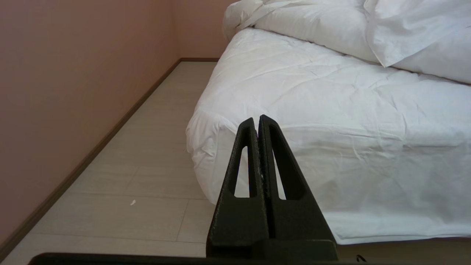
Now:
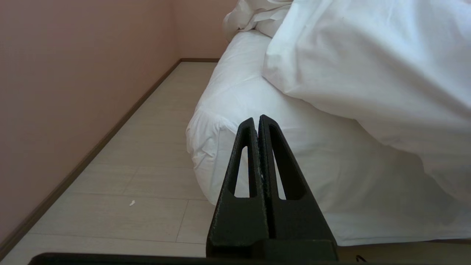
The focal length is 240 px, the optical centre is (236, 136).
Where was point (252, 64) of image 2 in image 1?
[251, 64]
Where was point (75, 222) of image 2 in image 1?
[76, 222]
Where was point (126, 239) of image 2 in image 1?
[126, 238]
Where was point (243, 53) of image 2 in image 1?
[242, 53]
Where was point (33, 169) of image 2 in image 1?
[34, 169]
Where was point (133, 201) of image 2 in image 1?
[134, 201]
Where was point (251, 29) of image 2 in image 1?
[250, 29]
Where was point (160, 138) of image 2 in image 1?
[160, 138]
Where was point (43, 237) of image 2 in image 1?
[44, 237]
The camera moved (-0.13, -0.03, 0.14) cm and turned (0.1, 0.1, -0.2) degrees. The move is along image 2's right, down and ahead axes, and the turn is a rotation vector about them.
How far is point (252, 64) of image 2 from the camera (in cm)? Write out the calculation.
In image 1: (251, 64)
Lens distortion: small
Without the rotation = (251, 64) rotated by (-0.1, -0.1, 0.2) degrees = (251, 65)
Disparity in x = 251 − 252 = -1 px, too small to triangulate
Depth by eye ≈ 67.4 cm
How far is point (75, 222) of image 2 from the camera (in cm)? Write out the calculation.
In image 1: (76, 222)
Lens distortion: small
Without the rotation = (76, 222) rotated by (-0.1, -0.1, 0.2) degrees = (75, 222)
Disparity in x = 75 − 75 = 0 px, too small to triangulate
Depth by eye ≈ 91.6 cm
